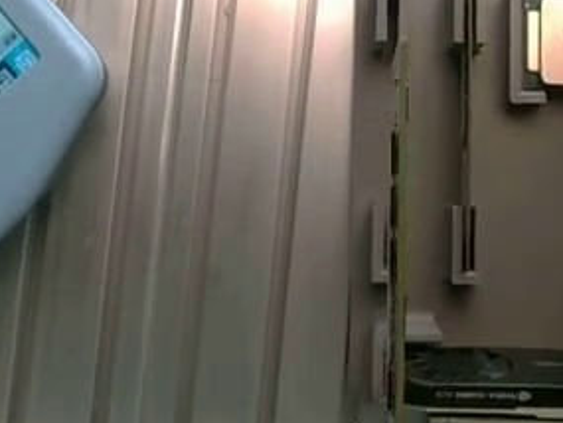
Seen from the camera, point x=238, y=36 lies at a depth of 0.39 meters.
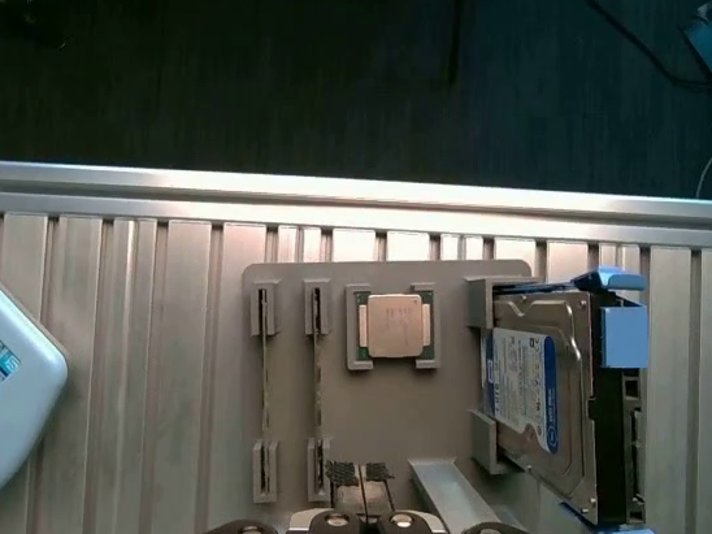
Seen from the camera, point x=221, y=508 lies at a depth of 0.36 meters.
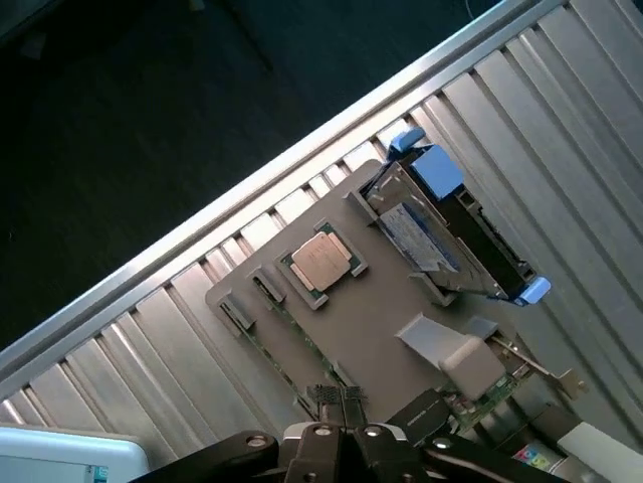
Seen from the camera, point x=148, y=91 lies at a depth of 1.24 meters.
